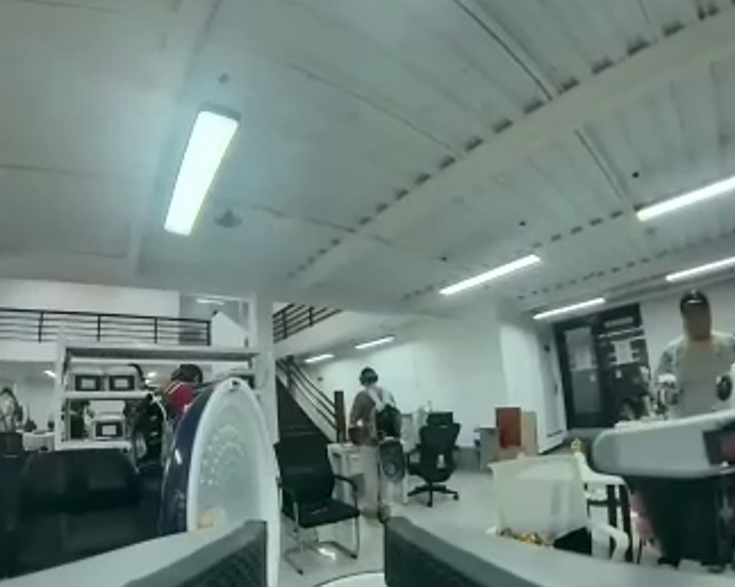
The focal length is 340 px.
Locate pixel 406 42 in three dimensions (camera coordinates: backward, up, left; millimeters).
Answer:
(-1591, 1262, -214)

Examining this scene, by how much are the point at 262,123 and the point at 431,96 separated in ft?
3.262

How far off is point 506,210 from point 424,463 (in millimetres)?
2781

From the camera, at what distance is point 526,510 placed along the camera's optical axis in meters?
1.360

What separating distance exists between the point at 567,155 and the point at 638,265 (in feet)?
10.544

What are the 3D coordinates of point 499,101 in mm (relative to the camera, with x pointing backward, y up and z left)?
(-1997, 1187, -810)

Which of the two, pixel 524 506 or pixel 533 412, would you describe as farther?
pixel 533 412

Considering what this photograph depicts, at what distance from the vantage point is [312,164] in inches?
94.90

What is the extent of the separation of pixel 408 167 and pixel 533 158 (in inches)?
37.75

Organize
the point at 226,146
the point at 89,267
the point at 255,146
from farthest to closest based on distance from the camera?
the point at 89,267 > the point at 255,146 > the point at 226,146

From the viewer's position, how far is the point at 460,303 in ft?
17.735

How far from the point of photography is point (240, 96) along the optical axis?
174.6 centimetres

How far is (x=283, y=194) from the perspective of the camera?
8.792 feet

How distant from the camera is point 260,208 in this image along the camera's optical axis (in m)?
2.794

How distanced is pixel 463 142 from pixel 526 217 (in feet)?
4.642

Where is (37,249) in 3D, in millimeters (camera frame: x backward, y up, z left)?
(-2463, 573, 3091)

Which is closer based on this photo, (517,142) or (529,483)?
(529,483)

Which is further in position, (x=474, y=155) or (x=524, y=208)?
(x=524, y=208)

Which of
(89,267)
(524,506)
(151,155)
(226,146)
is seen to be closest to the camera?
(524,506)

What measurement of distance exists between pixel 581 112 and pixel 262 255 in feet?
10.039

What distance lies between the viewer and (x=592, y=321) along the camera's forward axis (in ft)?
16.779

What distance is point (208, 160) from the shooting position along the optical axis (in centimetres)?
167.6

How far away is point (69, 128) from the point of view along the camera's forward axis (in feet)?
5.057
